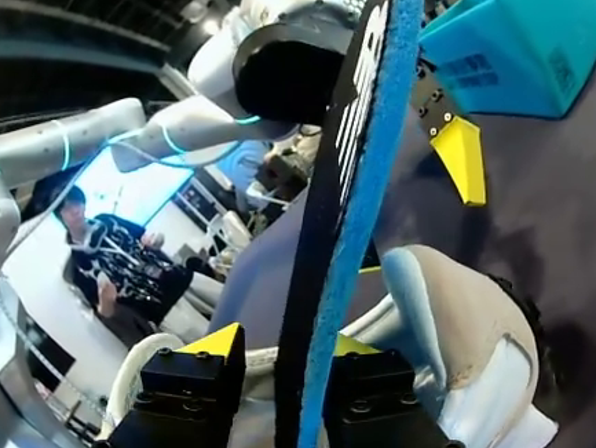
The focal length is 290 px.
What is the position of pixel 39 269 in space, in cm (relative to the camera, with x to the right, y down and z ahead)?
(-259.9, 48.0, 203.4)

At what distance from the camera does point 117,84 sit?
4.657 meters

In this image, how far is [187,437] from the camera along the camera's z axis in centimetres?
5.4

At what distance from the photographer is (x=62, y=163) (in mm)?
395

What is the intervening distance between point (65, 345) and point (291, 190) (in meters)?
2.612

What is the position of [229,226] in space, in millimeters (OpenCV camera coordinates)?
(-944, 39, 3913)

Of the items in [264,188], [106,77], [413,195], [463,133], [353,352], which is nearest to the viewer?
[353,352]

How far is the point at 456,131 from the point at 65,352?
294.8 centimetres

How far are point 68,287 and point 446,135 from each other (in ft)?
10.853

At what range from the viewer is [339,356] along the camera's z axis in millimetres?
90

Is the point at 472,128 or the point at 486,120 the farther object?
the point at 486,120

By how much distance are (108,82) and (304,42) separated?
20.739ft

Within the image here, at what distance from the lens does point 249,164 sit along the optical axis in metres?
2.883

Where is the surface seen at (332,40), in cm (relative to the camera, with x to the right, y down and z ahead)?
(2.6, -12.6, 17.1)

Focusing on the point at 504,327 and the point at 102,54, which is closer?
the point at 504,327

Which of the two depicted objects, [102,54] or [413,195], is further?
[102,54]

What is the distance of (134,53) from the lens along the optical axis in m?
4.404

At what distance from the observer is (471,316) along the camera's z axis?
7.1 cm

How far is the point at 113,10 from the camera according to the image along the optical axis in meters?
3.298

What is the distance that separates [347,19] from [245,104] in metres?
0.137

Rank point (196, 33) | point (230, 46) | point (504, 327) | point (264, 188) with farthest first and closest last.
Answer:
point (196, 33) > point (264, 188) > point (230, 46) > point (504, 327)

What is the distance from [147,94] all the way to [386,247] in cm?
678.0

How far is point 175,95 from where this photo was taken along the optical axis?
5695 millimetres
